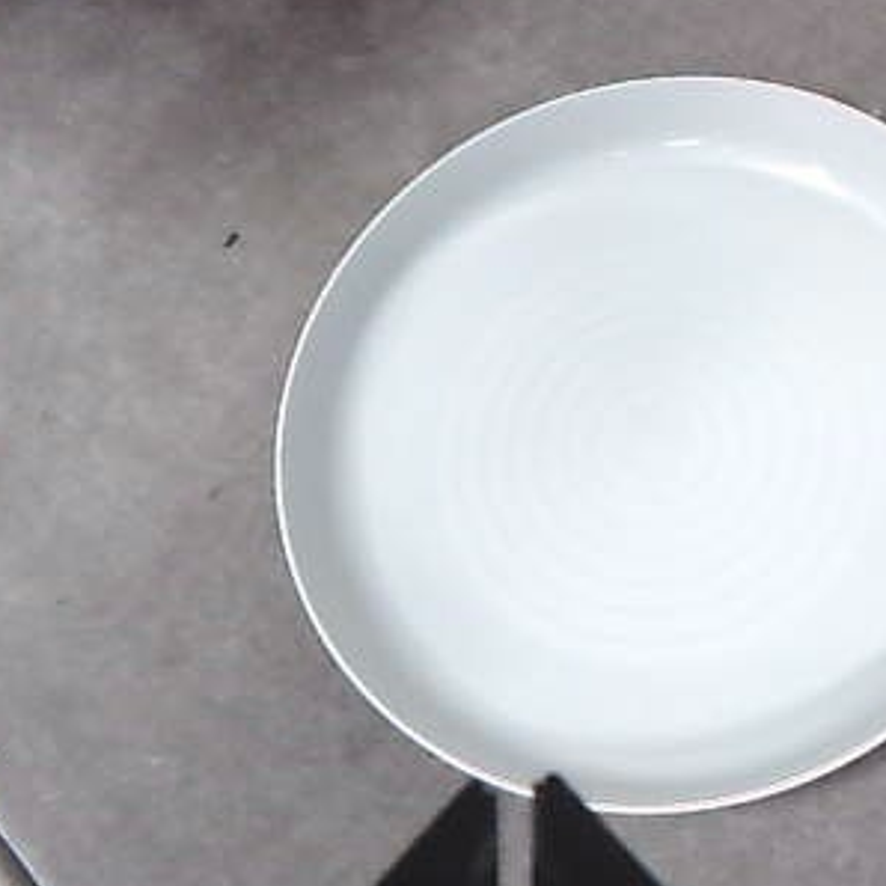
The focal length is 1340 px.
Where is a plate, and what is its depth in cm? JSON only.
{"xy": [673, 414], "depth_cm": 33.0}
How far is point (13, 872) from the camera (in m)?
0.341
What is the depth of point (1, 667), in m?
0.358
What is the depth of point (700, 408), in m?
0.328
